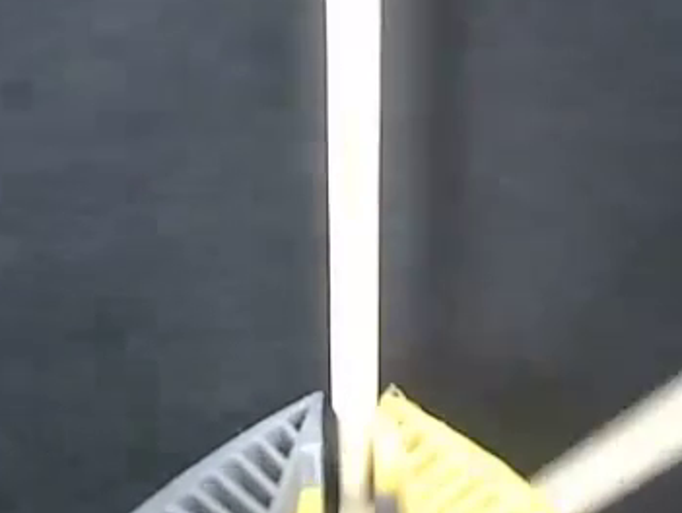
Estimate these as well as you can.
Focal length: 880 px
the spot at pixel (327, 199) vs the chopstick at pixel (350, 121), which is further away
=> spot at pixel (327, 199)
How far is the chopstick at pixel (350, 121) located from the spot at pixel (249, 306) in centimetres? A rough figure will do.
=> 4
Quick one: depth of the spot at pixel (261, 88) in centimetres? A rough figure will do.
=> 13
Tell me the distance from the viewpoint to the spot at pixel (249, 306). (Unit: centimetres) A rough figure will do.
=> 14
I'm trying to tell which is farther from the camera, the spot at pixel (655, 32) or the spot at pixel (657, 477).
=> spot at pixel (657, 477)
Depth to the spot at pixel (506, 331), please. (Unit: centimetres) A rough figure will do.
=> 14
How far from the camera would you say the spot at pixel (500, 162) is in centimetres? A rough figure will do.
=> 13
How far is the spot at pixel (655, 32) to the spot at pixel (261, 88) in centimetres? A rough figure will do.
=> 6
